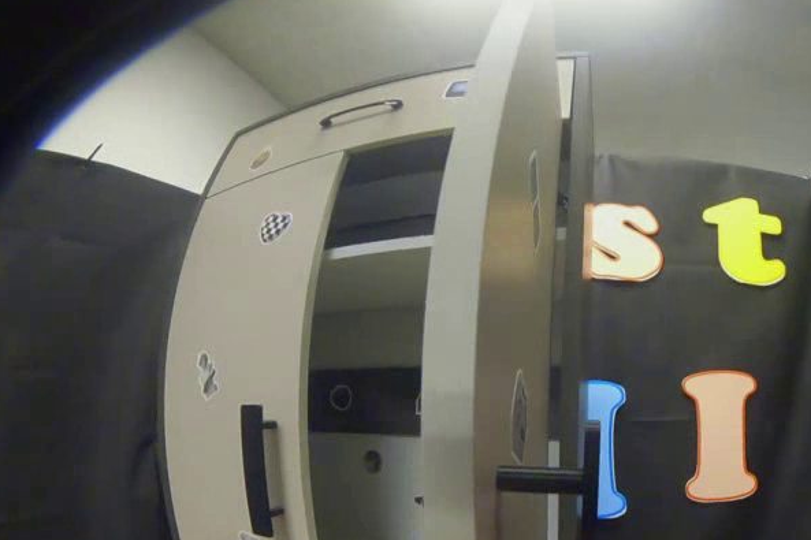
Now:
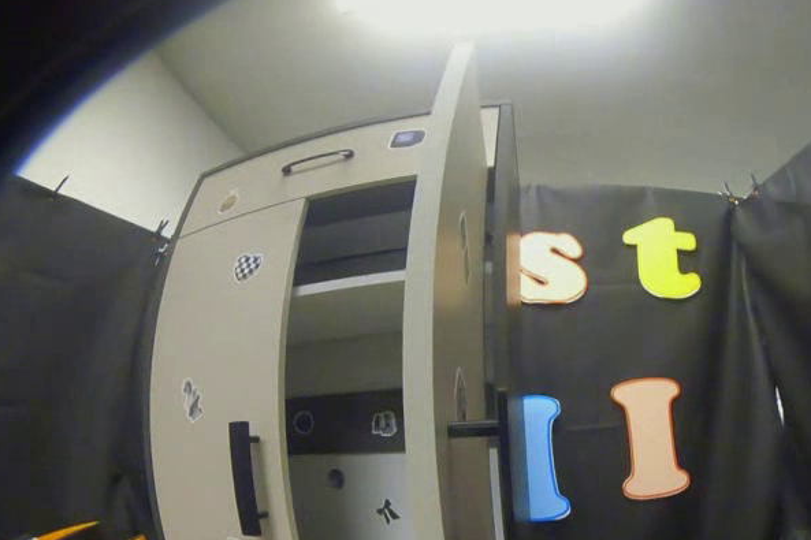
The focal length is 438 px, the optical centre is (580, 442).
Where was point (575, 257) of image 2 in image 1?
[649, 233]
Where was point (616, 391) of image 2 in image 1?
[687, 382]
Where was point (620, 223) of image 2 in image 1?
[699, 200]
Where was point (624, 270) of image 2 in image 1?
[702, 250]
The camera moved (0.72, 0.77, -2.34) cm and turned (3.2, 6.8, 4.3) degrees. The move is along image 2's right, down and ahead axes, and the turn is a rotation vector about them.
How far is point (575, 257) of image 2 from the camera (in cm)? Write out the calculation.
Match in image 1: (649, 233)
Lens distortion: too large to triangulate
Depth ≈ 108.9 cm
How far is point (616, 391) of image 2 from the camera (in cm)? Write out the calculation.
Match in image 1: (687, 382)
Lens distortion: too large to triangulate
Depth ≈ 107.1 cm
